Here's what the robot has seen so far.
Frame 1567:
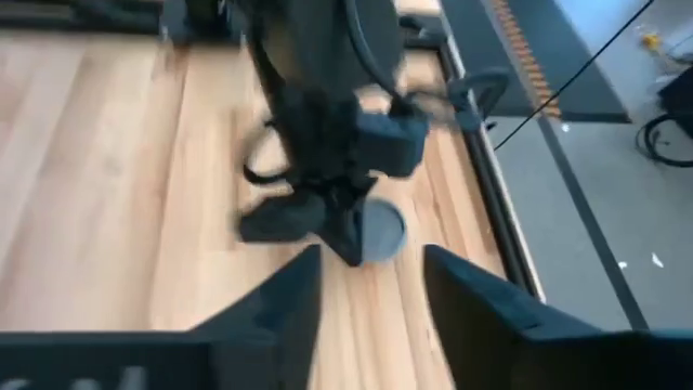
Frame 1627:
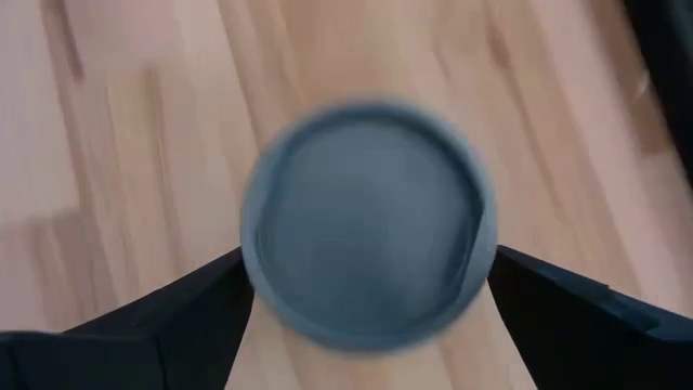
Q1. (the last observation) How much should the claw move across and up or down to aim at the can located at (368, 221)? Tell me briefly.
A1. 0.4cm left and 1.7cm up, then it's aligned.

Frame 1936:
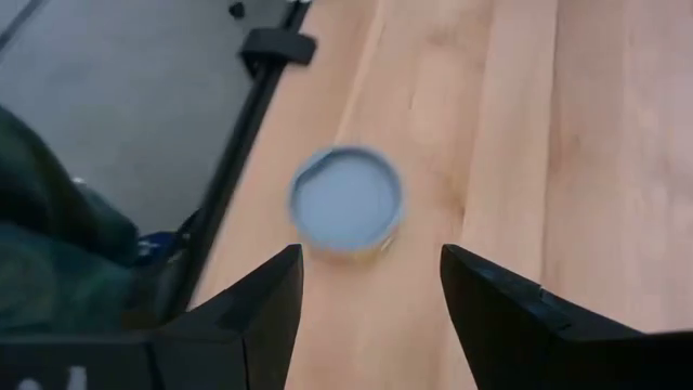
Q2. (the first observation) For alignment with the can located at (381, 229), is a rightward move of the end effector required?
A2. yes

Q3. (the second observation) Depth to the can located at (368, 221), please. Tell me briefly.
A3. About 9.3cm from the camera.

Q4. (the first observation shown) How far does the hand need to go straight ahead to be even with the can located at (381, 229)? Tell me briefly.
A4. Roughly 25.3cm.

